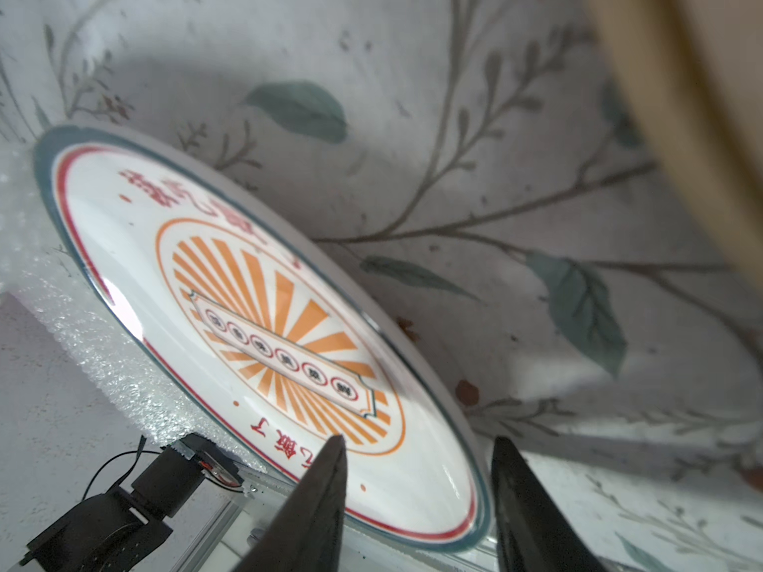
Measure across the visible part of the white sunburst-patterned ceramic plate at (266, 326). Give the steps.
Real size ~ 16.9 cm
Opposite edges: (49, 130), (482, 537)
Apparent size = sqrt((482 - 49)**2 + (537 - 130)**2) = 594 px
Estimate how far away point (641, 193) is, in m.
0.048
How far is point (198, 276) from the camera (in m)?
0.121
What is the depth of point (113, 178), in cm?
9.6
